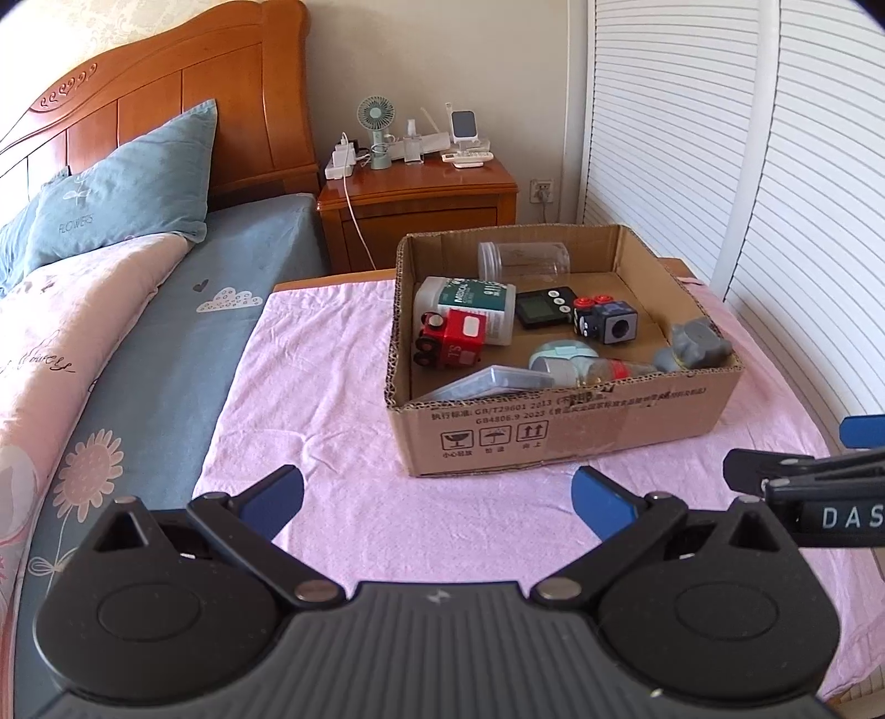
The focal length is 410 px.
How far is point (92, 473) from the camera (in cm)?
38.3
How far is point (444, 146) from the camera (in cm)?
104.5
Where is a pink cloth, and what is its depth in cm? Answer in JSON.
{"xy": [305, 402], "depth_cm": 34.9}
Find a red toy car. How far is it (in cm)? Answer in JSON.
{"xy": [453, 340], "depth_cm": 30.0}
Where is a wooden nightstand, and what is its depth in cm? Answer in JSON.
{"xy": [397, 201], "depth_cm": 88.8}
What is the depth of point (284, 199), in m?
0.960
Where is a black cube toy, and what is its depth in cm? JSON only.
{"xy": [603, 321], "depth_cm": 32.7}
